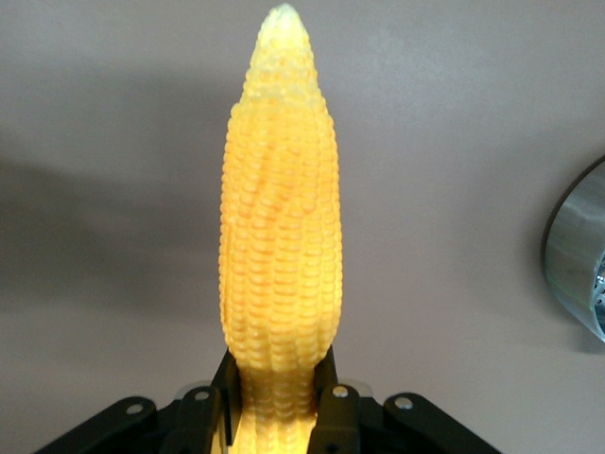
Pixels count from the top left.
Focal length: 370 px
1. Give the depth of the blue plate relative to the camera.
not in the image
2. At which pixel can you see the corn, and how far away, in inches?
(281, 236), 4.9 inches
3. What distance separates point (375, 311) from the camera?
17.6 inches
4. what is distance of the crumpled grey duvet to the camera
not in this picture
